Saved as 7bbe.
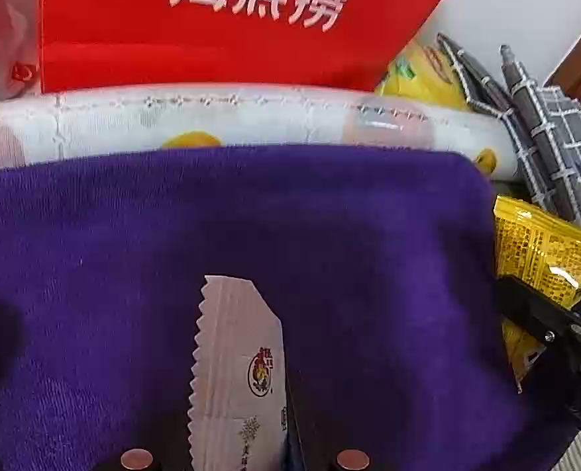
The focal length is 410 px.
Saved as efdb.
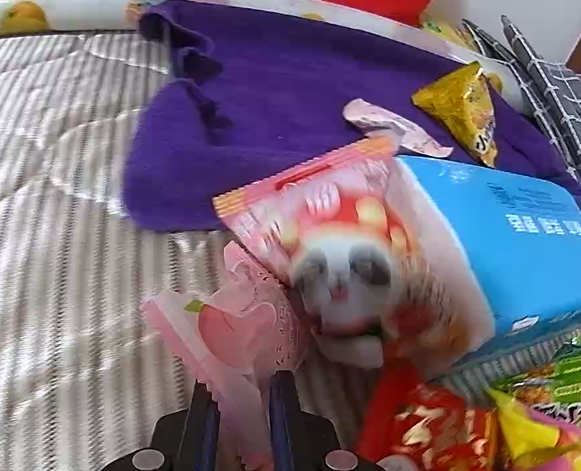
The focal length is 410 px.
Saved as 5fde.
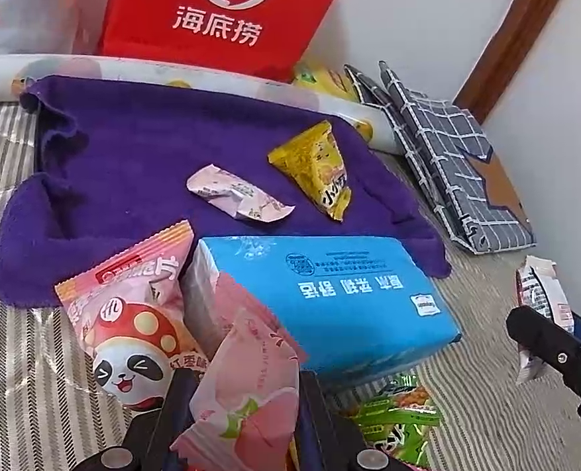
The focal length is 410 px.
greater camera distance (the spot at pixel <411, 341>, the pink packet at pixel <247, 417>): the spot at pixel <411, 341>
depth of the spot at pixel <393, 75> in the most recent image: 53 centimetres
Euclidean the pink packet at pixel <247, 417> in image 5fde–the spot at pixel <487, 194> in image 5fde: 59 centimetres
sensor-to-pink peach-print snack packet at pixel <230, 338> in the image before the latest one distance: 11 centimetres
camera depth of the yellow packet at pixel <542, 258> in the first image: 16 centimetres
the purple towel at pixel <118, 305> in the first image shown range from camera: 16 centimetres
